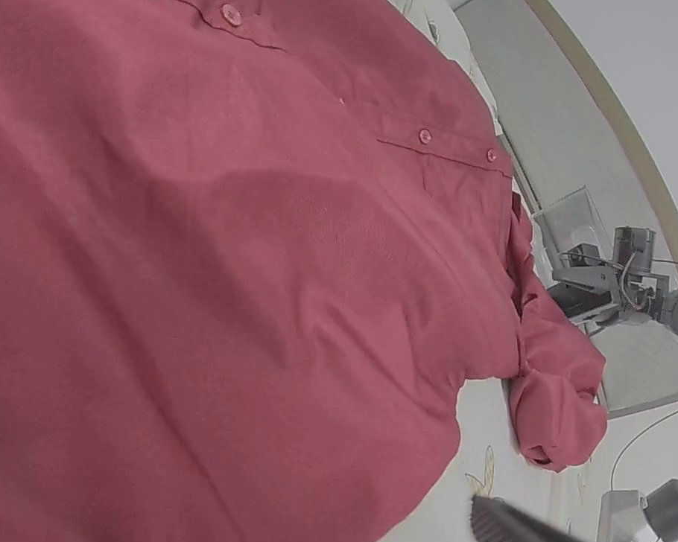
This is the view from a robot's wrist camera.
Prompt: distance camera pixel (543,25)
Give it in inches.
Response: 43.8 inches

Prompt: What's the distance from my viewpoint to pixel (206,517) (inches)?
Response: 3.0 inches

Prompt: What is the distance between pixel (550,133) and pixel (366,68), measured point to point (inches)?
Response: 43.2 inches

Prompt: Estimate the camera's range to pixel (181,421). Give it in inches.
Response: 3.3 inches

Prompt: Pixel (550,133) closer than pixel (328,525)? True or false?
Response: false

